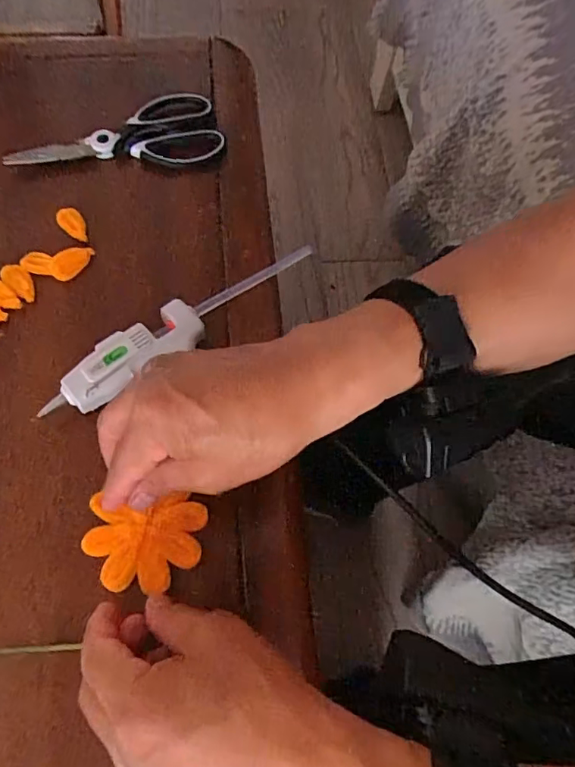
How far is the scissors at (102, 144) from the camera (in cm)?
48.2
